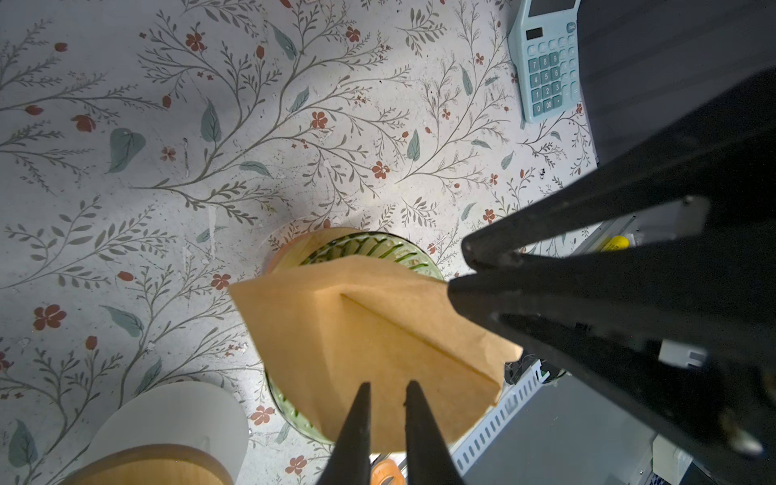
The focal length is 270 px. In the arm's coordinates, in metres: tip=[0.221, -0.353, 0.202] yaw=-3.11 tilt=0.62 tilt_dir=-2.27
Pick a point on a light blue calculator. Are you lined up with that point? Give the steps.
Light blue calculator: pixel (542, 36)
Spot straight below the gripper: (376, 388)
Gap right in the image ≈ 0.299 m
Gap up in the image ≈ 0.297 m
Image right, in the arm's axes = (cos(yaw), sin(yaw)) = (cos(-3.11), sin(-3.11)) = (-1.000, -0.032)
Image up, in the arm's axes = (-sin(yaw), cos(yaw)) = (0.032, -1.000)
Move = gap right · image right + gap up · image up = 0.299 · (-1.000, -0.032) + 0.297 · (0.032, -1.000) = (-0.289, -0.307) m
New position = tip + move = (0.221, -0.353) + (-0.289, -0.307) = (-0.068, -0.660) m
Distance to move = √((-0.289)² + (-0.307)²) = 0.422 m
Lined up (within 0.02 m)? 0.422 ≥ 0.02, so no
